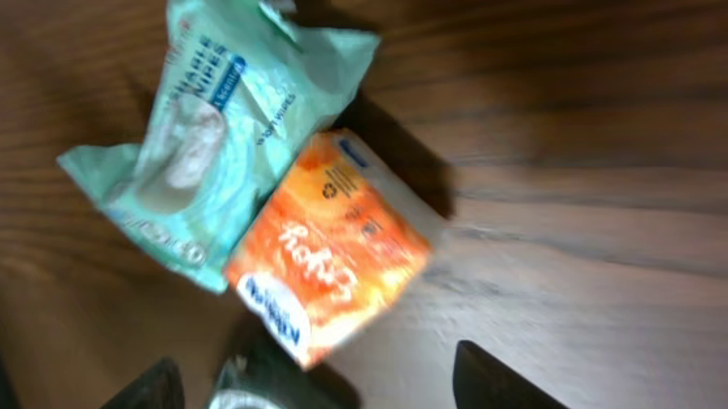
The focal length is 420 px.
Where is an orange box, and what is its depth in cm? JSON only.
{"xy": [330, 248], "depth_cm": 13.4}
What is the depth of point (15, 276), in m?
0.30
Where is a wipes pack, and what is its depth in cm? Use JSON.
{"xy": [219, 143], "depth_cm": 14.1}
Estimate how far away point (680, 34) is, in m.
0.10
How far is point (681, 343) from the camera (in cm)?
12.5
